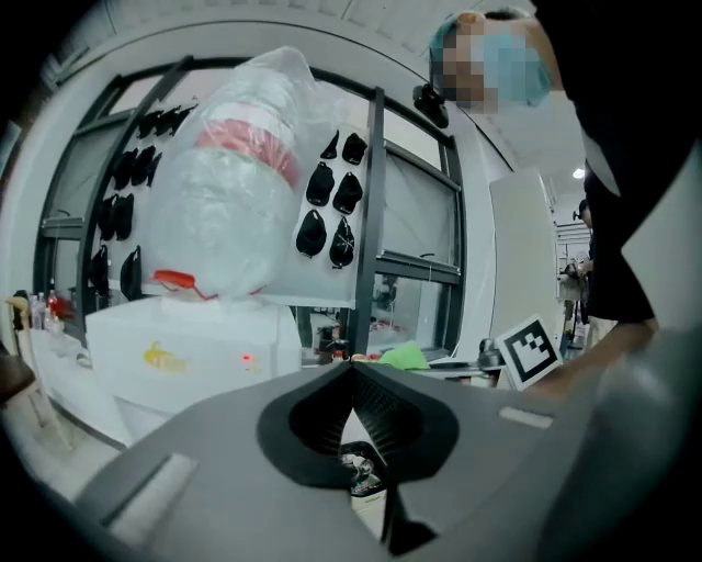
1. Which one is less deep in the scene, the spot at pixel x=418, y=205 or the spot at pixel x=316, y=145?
the spot at pixel x=316, y=145
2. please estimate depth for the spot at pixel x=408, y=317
113.3 cm
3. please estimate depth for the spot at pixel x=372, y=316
101.0 cm
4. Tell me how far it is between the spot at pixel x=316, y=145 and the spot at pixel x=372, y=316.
90.6 cm
